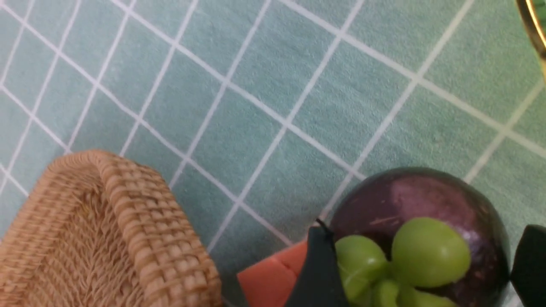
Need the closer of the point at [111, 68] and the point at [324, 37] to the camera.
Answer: The point at [324, 37].
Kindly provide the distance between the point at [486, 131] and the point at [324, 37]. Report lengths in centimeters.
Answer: 8 cm.
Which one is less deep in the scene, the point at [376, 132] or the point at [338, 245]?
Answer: The point at [338, 245].
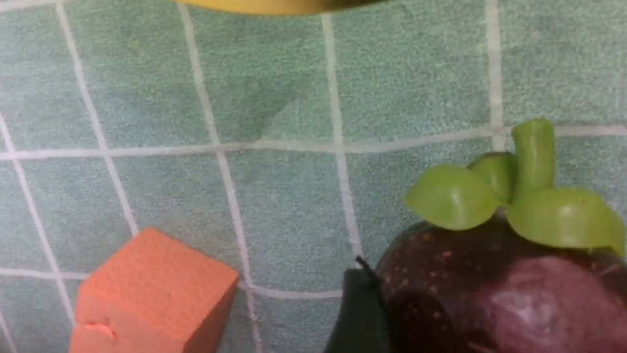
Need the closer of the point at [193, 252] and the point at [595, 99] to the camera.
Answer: The point at [595, 99].
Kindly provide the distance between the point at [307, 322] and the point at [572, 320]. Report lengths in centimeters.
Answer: 12 cm.
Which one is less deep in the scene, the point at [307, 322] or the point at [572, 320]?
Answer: The point at [572, 320].
